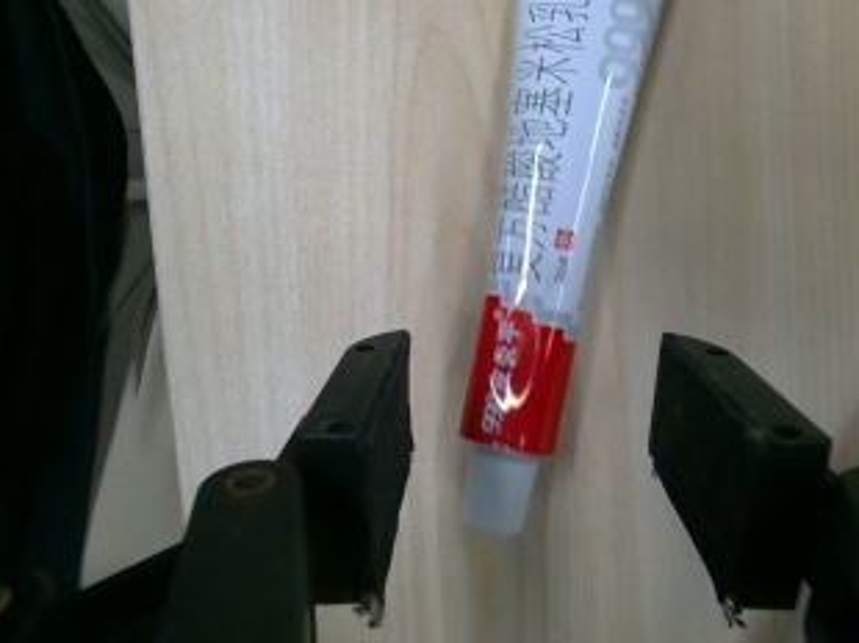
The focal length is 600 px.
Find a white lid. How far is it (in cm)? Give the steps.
Position in the image: (500, 469)
Edge pixels: (465, 483), (527, 498)
Size in pixels = √((527 − 465)² + (498 − 483)²) = 64 px
Physical size ≈ 1.3 cm
Depth = focal length × physical size ÷ size in pixels = 600 × 1.3 ÷ 64 = 12.2 cm
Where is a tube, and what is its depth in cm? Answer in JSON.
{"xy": [583, 37], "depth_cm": 12.3}
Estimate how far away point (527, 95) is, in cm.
12.4
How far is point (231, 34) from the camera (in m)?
0.13
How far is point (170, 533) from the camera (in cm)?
22.0
